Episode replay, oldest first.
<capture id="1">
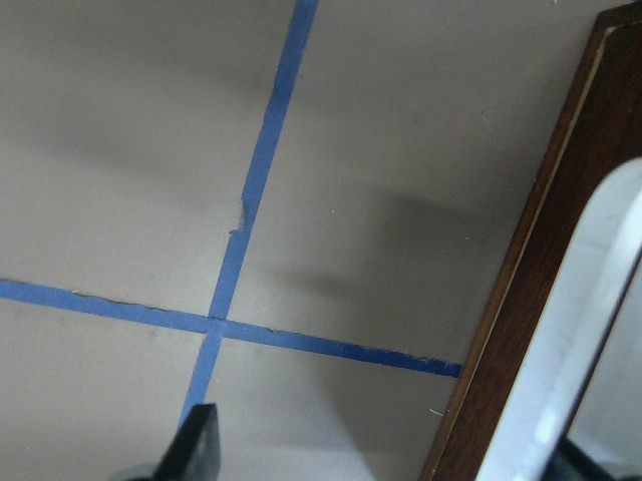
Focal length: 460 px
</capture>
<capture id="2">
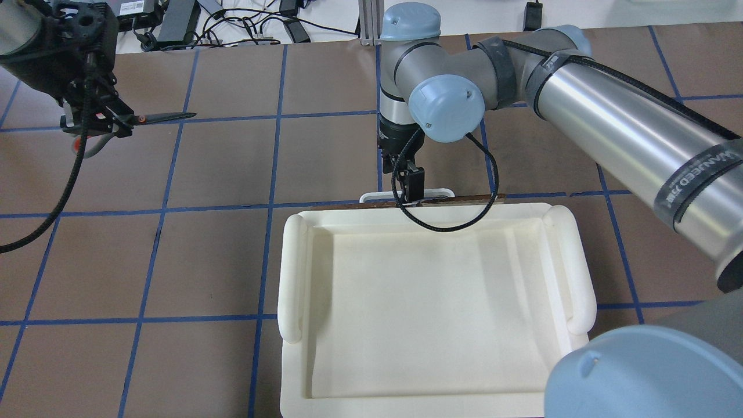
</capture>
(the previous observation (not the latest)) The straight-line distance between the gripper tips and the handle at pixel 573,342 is 9.8 cm.
